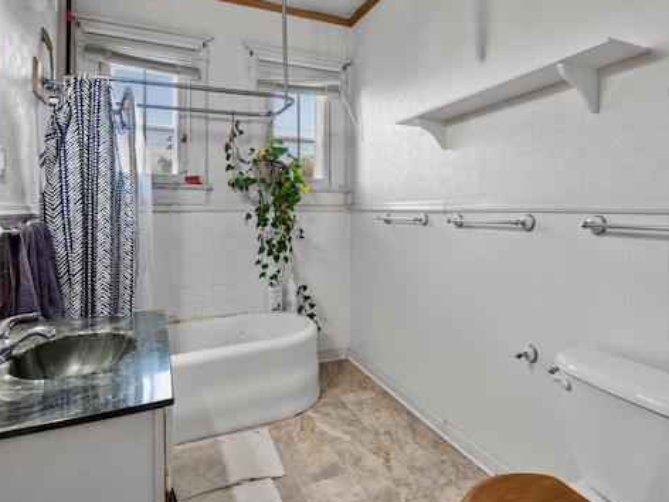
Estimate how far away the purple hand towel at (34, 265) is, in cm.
155.1
